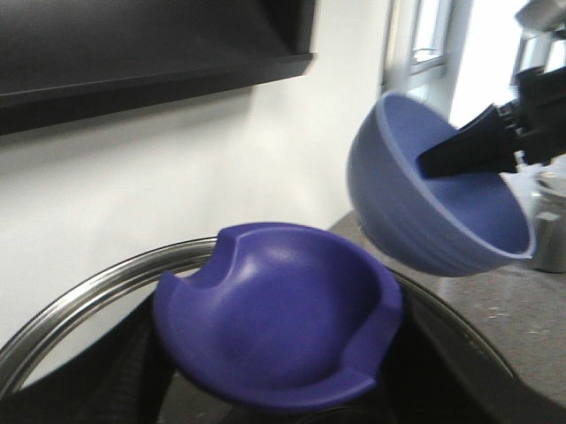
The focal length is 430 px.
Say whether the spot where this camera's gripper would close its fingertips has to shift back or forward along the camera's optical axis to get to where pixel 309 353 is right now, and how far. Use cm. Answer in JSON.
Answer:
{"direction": "back", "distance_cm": 1.9}

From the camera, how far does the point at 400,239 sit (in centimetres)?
29.6

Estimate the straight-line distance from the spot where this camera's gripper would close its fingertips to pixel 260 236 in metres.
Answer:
0.022

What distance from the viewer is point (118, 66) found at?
0.954 ft

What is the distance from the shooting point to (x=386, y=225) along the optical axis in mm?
299

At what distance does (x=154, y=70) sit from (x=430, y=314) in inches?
10.62

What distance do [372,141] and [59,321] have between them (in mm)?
214

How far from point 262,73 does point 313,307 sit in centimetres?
33.3

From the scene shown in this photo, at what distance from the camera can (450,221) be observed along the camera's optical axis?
27.0cm

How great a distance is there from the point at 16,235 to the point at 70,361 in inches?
11.40

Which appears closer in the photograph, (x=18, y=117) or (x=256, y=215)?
(x=18, y=117)

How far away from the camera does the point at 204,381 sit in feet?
0.277

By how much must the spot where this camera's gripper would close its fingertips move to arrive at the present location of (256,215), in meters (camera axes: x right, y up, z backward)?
(-0.035, 0.004, -0.459)

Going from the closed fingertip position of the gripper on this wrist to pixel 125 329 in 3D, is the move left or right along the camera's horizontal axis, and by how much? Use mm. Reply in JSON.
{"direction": "left", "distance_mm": 33}

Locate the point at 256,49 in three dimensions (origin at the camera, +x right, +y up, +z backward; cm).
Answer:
(-2.6, 13.4, -40.6)

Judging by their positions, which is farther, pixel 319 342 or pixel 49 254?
pixel 49 254

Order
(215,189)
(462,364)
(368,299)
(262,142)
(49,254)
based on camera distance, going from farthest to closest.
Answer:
(262,142) > (215,189) > (49,254) > (368,299) > (462,364)

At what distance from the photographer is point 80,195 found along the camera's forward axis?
0.354m

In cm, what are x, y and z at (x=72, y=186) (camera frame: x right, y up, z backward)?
(-16.7, 0.6, -34.6)

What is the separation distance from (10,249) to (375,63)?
0.643 m

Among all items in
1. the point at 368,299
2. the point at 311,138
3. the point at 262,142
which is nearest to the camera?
the point at 368,299

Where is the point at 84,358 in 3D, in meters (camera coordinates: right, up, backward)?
(-0.037, -0.030, -0.081)

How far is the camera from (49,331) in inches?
6.24

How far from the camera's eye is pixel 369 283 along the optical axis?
0.356 feet

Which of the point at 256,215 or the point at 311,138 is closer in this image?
the point at 256,215

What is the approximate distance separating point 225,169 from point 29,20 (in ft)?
0.877

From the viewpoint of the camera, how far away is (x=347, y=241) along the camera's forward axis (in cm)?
11.9
